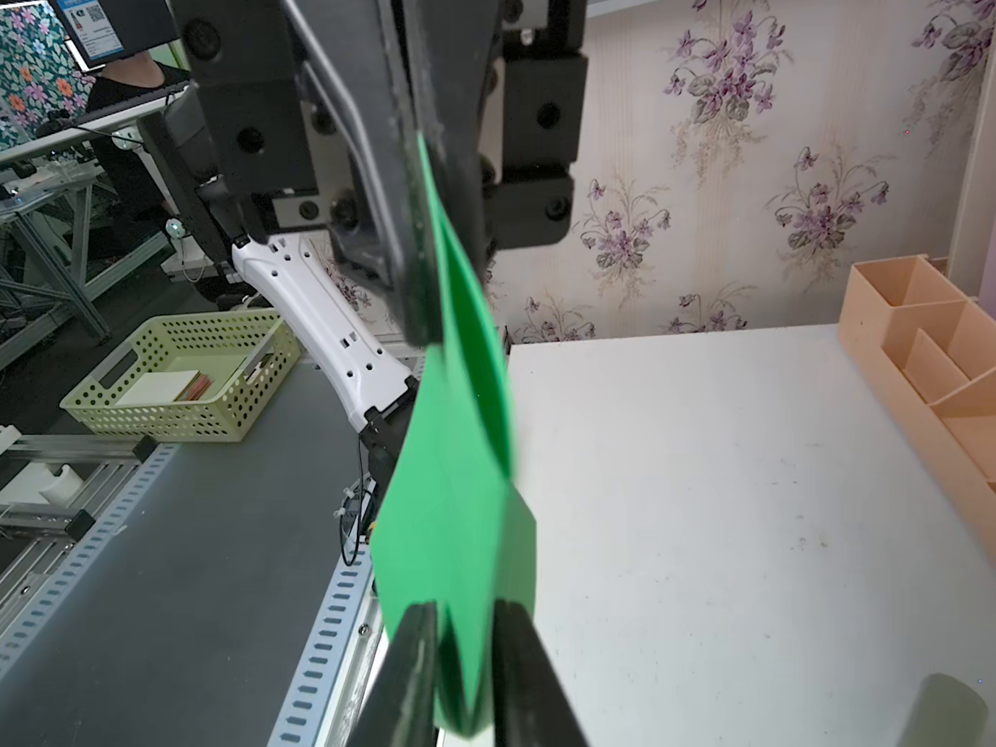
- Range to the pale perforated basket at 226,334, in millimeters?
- about 842 millimeters
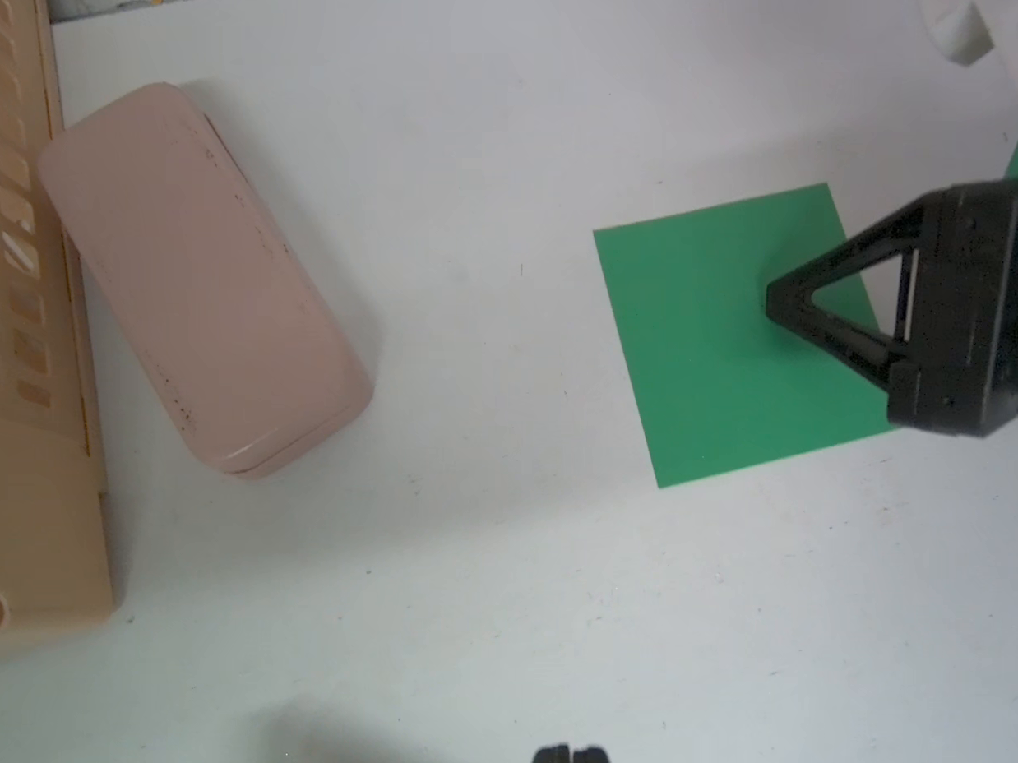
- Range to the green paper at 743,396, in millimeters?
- about 247 millimeters
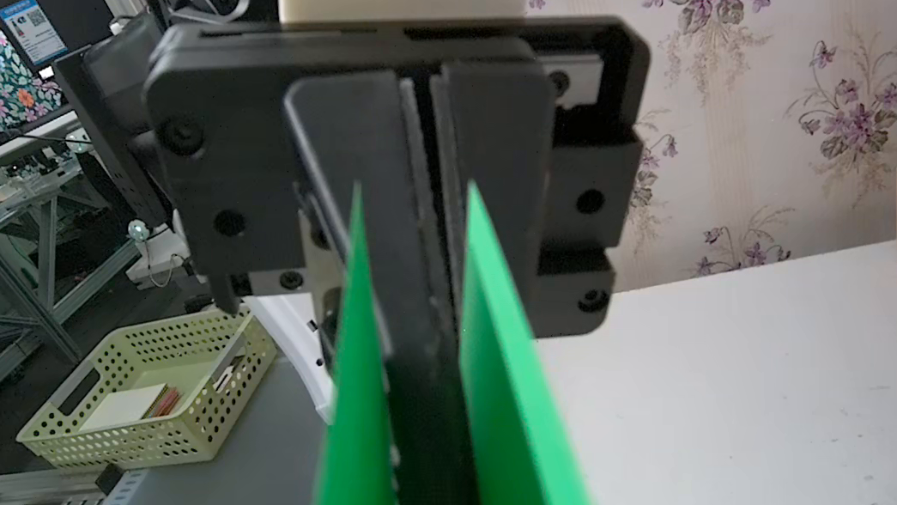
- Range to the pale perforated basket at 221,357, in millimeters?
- about 749 millimeters
